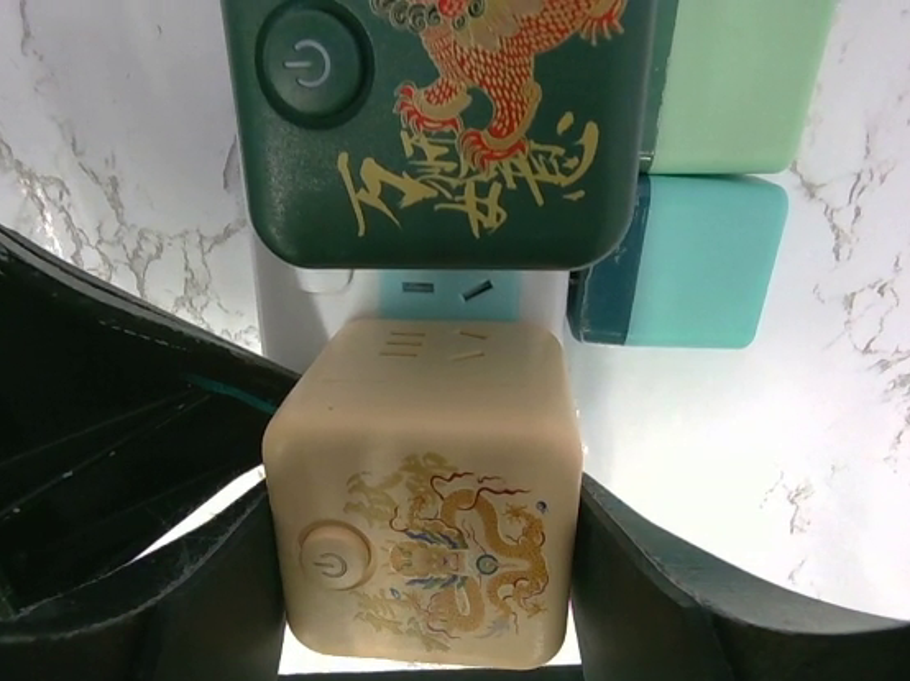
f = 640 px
Width of the beige cube plug located at [424, 450] please. Measure in inches.
approximately 2.1 inches
Next: the beige cube plug located at [424, 450] or the pale green block located at [744, 56], which is closer to the camera?
the beige cube plug
